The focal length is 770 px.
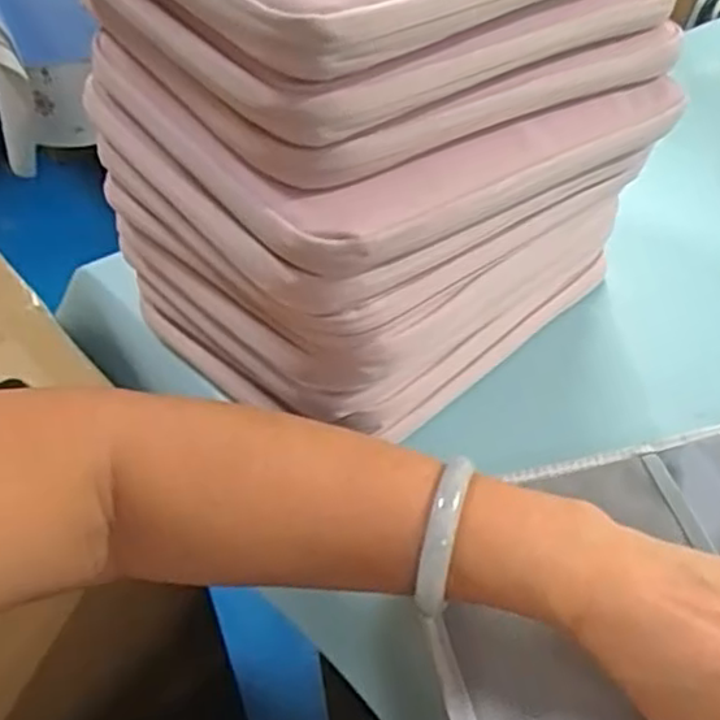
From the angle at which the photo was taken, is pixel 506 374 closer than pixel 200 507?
No

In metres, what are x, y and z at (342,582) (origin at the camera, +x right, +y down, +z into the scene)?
(-0.006, 0.093, 0.335)

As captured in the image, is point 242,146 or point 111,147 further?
point 111,147

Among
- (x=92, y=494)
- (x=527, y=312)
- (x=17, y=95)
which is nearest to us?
(x=92, y=494)

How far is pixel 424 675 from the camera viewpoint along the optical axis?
43.2 cm

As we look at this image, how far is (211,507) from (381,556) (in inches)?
2.74

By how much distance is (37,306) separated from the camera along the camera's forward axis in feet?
2.037

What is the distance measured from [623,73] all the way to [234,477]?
11.75 inches

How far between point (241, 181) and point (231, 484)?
5.01 inches

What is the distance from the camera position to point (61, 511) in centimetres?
30.1

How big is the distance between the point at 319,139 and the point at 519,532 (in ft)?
0.569

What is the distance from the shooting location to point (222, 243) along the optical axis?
368 millimetres

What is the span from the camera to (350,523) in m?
0.313

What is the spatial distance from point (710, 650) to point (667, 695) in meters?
0.024

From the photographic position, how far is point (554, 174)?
382mm

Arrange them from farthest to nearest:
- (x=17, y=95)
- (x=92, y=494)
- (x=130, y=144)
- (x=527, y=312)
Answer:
1. (x=17, y=95)
2. (x=527, y=312)
3. (x=130, y=144)
4. (x=92, y=494)

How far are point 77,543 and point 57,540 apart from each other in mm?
11

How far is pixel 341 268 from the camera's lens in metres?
0.331

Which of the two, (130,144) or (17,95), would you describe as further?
(17,95)

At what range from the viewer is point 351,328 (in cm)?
36.1

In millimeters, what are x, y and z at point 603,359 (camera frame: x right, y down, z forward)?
(180, 0, 551)

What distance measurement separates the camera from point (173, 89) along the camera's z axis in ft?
1.151

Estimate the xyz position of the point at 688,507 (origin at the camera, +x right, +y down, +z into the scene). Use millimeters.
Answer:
(176, 79, 400)
